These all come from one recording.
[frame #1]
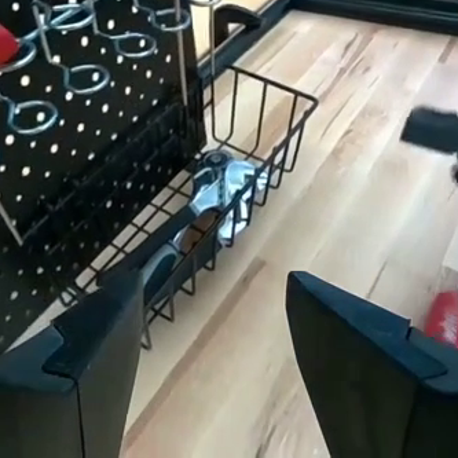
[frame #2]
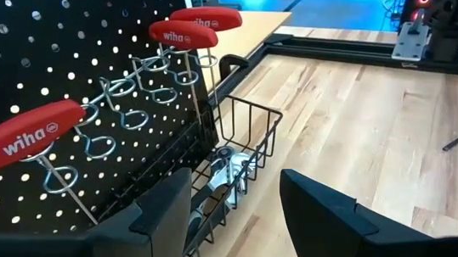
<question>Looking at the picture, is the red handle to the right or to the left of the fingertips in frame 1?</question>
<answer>right</answer>
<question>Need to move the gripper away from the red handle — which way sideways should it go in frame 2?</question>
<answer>right</answer>
